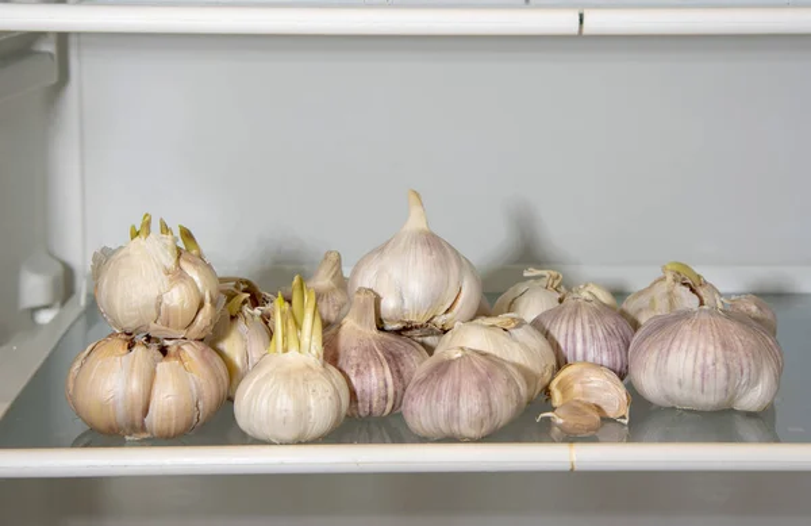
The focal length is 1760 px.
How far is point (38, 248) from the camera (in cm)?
91.2
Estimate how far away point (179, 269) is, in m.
0.681
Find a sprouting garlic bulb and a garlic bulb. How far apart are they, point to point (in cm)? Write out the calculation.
Sprouting garlic bulb: pixel (292, 380), depth ≈ 66.2 cm
Garlic bulb: pixel (146, 386), depth ≈ 66.4 cm
Gap in the image plane ≈ 5.5 cm
Depth gap = 66.4 - 66.2 = 0.2 cm
Straight-line distance = √(gap in the image plane² + depth gap²) = √(5.5² + 0.2²) = 5.5 cm
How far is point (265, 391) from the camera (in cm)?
66.0
